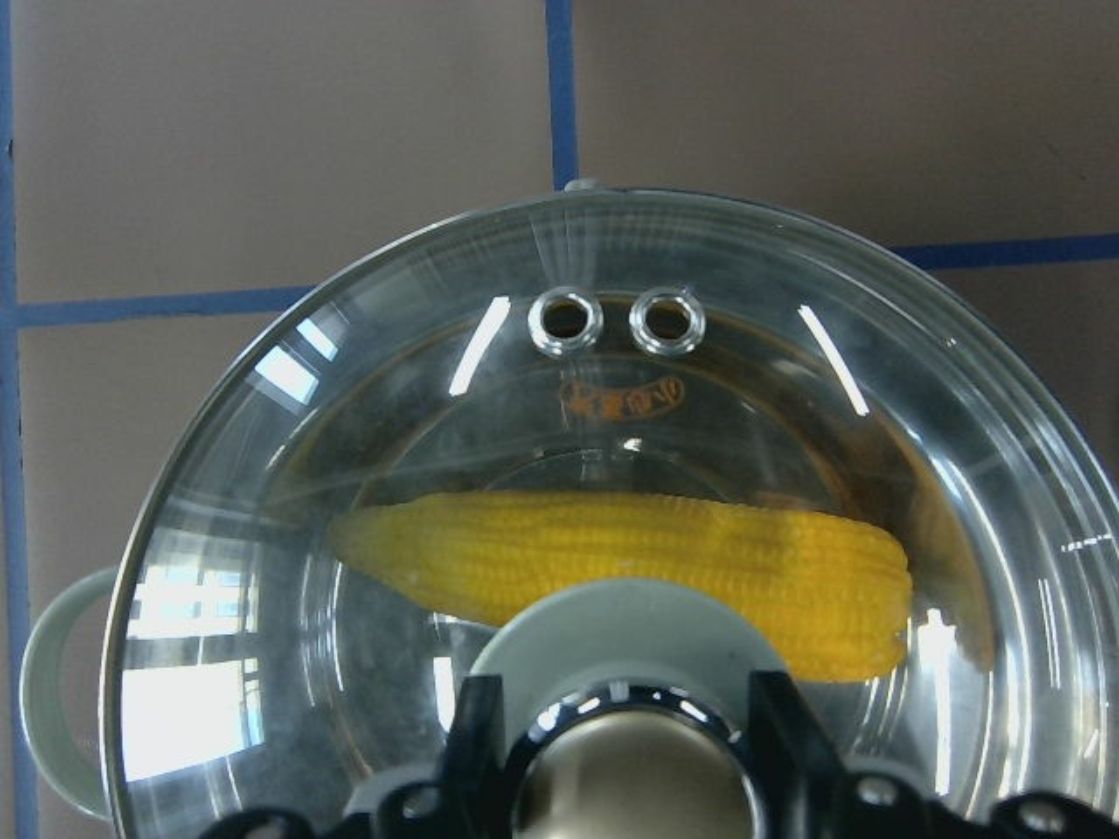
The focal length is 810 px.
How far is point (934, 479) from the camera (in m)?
0.21
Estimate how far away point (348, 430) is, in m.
0.23
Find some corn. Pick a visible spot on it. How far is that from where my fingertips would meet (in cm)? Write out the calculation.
Where the fingertips would meet: at (624, 718), depth ≈ 16.0 cm
Corn: at (665, 551), depth ≈ 23.5 cm
Ahead = object depth - fingertip depth = 23.5 - 16.0 = 7.5 cm
Right of the fingertips ≈ 1.7 cm
Down from the fingertips ≈ -2.0 cm
Straight-line distance = √(ahead² + right² + down²) = √(7.5² + 1.7² + (-2.0)²) = 7.9 cm
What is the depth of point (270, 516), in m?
0.22
